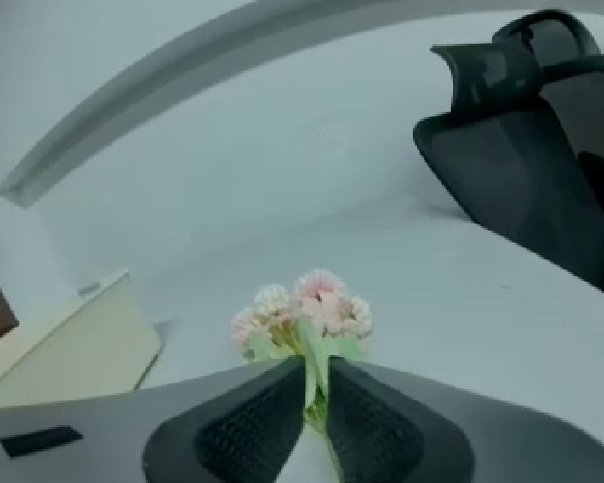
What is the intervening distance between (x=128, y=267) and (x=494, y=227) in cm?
138.0

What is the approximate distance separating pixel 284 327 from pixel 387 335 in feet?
0.378

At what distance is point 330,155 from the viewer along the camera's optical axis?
0.918 m

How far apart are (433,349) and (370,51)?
0.986m

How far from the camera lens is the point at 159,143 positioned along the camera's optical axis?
92.6cm

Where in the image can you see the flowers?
[305,306]

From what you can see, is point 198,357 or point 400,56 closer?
point 198,357

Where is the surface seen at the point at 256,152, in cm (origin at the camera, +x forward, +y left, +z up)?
(92.7, 17.5, 33.4)

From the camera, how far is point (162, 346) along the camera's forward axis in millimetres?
410

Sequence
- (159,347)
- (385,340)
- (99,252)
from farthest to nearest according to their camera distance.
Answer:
1. (99,252)
2. (159,347)
3. (385,340)

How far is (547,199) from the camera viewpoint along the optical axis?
1.391ft

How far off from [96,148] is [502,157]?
4.734 ft

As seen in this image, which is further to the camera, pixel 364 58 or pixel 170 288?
pixel 364 58

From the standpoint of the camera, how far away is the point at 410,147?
88.9 centimetres

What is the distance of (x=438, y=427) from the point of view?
0.052 m

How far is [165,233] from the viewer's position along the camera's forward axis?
104.6 cm

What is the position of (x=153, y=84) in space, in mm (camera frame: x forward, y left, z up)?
(847, 597, 615)

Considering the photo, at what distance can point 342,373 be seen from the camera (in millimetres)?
91
